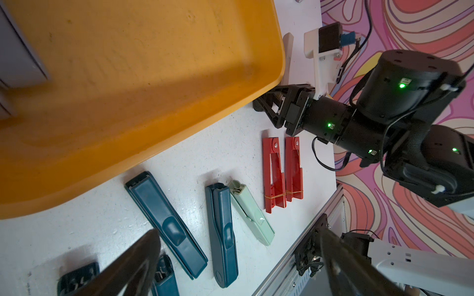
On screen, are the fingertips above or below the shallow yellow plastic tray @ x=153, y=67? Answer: In the picture, the fingertips are below the shallow yellow plastic tray @ x=153, y=67.
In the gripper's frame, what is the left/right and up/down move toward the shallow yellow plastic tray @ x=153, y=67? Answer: Shift 3.9 inches left and 3.0 inches up.
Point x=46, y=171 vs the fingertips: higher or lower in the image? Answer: In the image, point x=46, y=171 appears higher than the fingertips.
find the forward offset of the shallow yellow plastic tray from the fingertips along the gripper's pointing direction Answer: About 6.1 inches along the axis.
